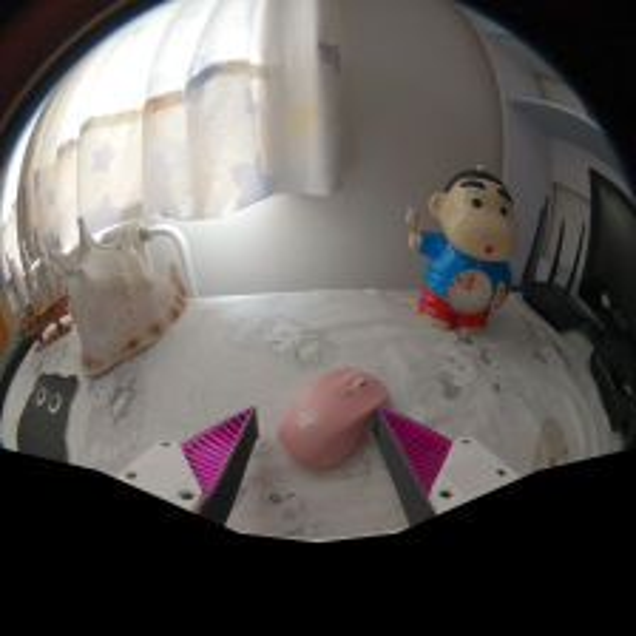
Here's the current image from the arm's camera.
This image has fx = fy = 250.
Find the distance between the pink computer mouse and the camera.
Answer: 18.5 cm, roughly.
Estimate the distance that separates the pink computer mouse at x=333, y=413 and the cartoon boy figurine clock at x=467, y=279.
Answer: Somewhere around 23.3 cm.
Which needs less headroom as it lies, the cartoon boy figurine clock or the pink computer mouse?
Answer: The pink computer mouse is less tall.
